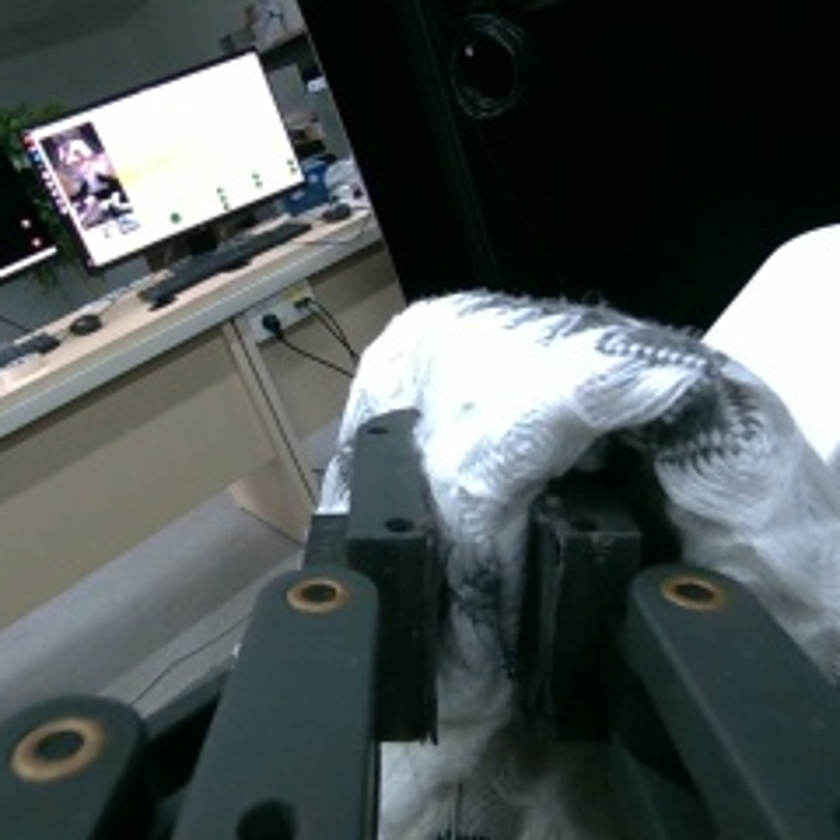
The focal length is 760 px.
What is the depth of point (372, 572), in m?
0.077
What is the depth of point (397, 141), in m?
1.452
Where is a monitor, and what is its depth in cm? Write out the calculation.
Location: (166, 159)
Endpoints: (54, 204), (283, 116)
Span in pixels = √((283 − 54)² + (204 − 116)²) = 245 px
Real span ≈ 60.2 cm
Depth = focal length × real span / span in pixels = 760 × 60.2 / 245 = 186.7 cm
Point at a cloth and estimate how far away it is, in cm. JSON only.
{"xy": [530, 376], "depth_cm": 8.7}
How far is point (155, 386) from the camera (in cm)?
160.1
